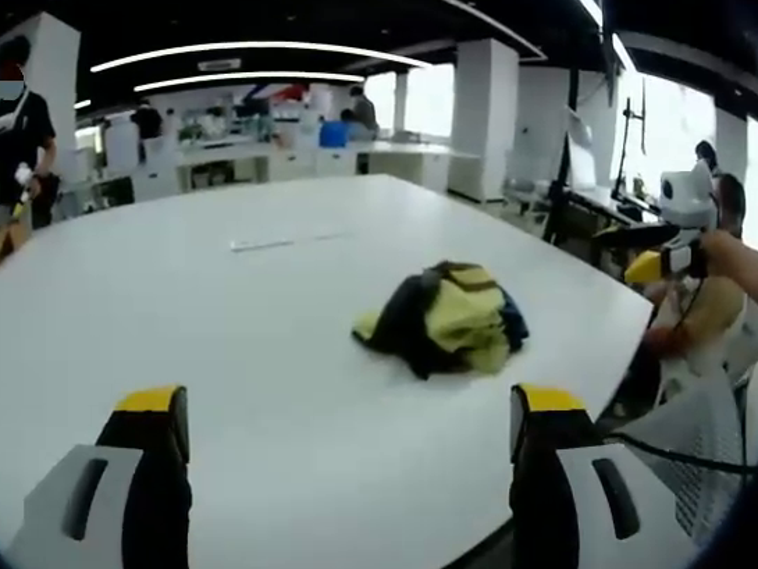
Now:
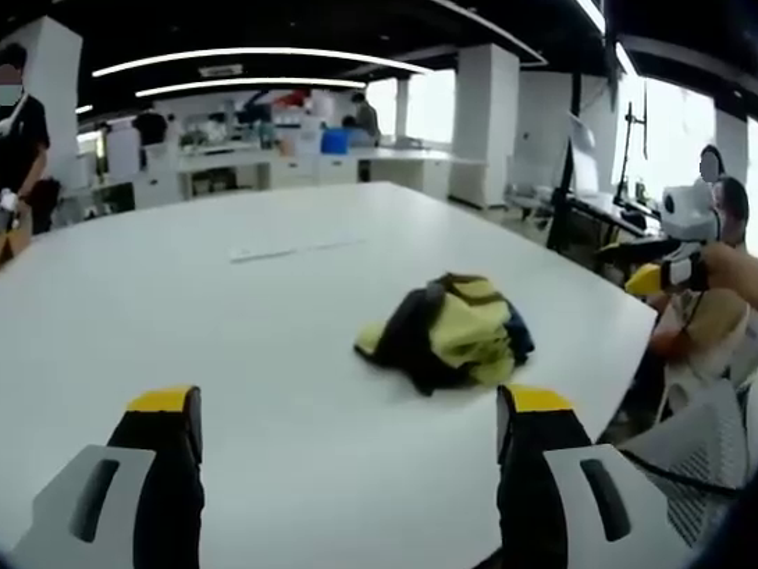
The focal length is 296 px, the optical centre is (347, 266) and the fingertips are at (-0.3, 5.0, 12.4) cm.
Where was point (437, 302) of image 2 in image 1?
[433, 288]
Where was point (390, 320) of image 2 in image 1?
[386, 306]
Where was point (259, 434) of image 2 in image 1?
[254, 421]
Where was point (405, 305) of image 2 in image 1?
[401, 291]
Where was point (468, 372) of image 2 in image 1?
[462, 356]
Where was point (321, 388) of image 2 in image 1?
[319, 374]
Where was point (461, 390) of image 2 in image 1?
[456, 374]
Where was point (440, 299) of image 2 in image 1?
[435, 286]
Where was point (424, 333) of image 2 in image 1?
[420, 318]
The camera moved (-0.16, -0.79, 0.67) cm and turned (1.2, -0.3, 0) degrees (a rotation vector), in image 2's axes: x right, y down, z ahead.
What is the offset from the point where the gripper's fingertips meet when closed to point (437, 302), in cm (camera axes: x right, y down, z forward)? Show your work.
Match in image 1: (433, 288)
Lens distortion: small
With the camera's turn undone = (433, 288) rotated by (-1.2, 0.3, 0) degrees = (435, 294)
Disparity in y = 294 - 302 = -8 px, too small to triangulate
Depth ≈ 31.0 cm
Right of the camera ≈ 9.8 cm
Down from the camera ≈ 4.0 cm
Offset = (right, down, depth) - fingertips = (9.8, 4.0, 31.0) - (-0.3, 5.0, 12.4) = (10.1, -1.0, 18.6) cm
Would closing now pinch that exact spot? no
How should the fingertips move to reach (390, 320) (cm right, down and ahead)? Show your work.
Match in image 1: (386, 306)
Lens distortion: small
With the camera's turn undone = (386, 306) rotated by (-1.2, 0.3, 0) degrees = (388, 312)
Disparity in y = 312 - 320 = -8 px, too small to triangulate
Depth ≈ 30.4 cm
Right of the camera ≈ 4.4 cm
Down from the camera ≈ 5.7 cm
Offset = (right, down, depth) - fingertips = (4.4, 5.7, 30.4) - (-0.3, 5.0, 12.4) = (4.7, 0.7, 18.0) cm
Would closing now pinch that exact spot? no
